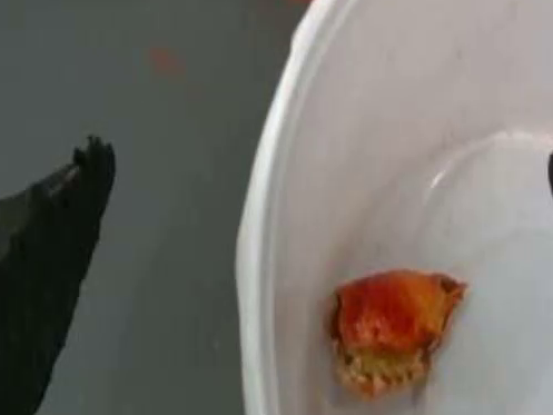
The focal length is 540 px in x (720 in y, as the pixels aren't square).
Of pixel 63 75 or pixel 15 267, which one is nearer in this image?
pixel 15 267

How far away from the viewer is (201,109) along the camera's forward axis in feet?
0.758

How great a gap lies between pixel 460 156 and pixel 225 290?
0.105m

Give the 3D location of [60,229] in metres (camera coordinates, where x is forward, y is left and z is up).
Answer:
(0.100, 0.039, -0.003)

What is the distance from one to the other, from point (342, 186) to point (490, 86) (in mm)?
73

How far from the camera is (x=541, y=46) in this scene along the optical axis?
0.201 m

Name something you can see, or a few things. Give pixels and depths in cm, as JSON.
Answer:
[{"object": "red scrap", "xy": [392, 325], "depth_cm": 17.8}]

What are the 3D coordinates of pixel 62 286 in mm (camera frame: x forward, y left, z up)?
(100, 39, -11)

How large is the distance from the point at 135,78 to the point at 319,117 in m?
0.116

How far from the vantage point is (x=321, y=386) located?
0.186 m

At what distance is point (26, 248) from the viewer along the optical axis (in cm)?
9.0

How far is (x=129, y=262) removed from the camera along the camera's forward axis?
0.208 meters

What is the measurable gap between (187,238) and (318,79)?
9.0 centimetres

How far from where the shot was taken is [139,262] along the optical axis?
20.8cm

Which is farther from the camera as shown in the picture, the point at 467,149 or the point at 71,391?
the point at 467,149

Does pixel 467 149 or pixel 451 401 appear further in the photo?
pixel 467 149

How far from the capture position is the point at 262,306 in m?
0.109

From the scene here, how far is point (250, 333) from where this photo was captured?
0.106 m
